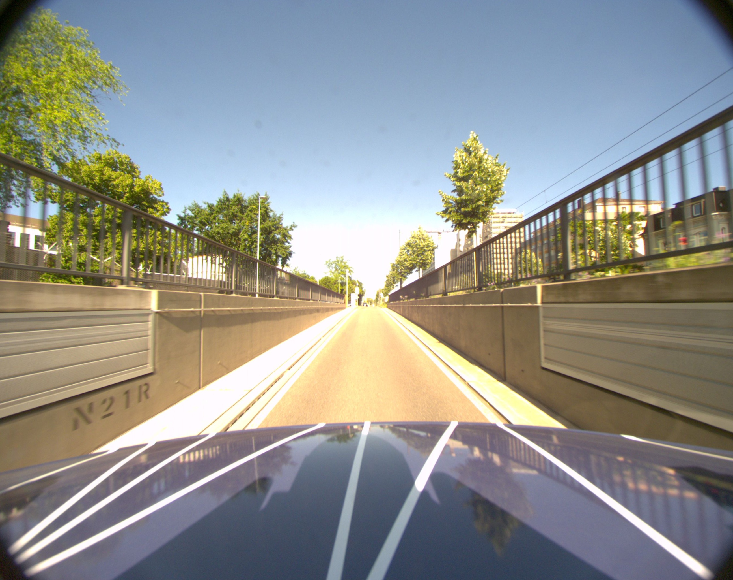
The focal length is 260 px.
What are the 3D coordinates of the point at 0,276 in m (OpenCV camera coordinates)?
(-2.94, -0.13, 2.06)

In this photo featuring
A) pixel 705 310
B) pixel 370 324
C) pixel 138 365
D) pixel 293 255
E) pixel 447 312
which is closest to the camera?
pixel 705 310

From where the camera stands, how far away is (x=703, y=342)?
1.64 meters

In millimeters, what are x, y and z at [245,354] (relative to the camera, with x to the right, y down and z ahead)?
(-2681, 1361, 5659)

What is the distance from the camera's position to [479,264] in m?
5.49

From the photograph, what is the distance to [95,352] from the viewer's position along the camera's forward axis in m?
2.58

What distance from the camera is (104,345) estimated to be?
8.73 ft

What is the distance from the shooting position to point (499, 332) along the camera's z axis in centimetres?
417

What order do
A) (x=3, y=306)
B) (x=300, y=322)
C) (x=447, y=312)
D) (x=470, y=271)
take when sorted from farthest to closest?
1. (x=300, y=322)
2. (x=447, y=312)
3. (x=470, y=271)
4. (x=3, y=306)

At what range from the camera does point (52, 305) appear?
7.46 ft

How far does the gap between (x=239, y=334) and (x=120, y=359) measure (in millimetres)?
2551

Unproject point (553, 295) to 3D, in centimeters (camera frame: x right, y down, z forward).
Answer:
(229, 3, 318)

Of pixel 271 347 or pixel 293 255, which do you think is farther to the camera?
pixel 293 255

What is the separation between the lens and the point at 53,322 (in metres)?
2.28

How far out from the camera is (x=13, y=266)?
2.20 meters

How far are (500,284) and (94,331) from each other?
5523 mm

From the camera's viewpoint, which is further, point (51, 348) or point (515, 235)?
point (515, 235)

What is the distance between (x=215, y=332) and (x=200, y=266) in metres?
1.19

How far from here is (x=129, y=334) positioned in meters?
2.93

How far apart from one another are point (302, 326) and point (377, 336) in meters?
3.13

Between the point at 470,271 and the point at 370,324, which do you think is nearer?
the point at 470,271

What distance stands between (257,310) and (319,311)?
768 centimetres

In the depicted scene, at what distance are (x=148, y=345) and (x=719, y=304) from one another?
17.0ft
